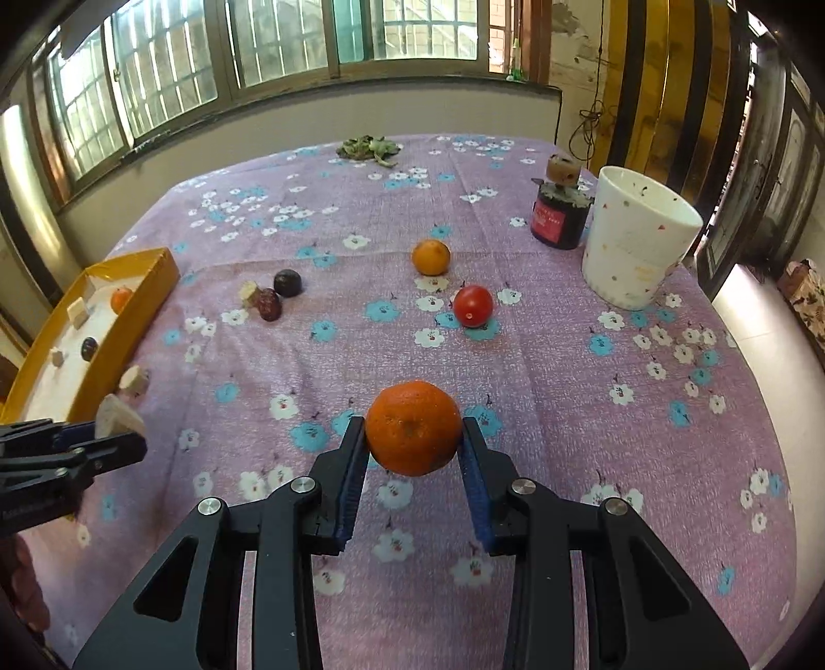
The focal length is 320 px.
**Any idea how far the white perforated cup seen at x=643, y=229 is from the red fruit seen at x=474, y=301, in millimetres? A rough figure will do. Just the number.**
143

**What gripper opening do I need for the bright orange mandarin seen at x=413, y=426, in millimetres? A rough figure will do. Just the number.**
34

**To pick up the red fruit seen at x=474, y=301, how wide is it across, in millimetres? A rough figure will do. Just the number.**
28

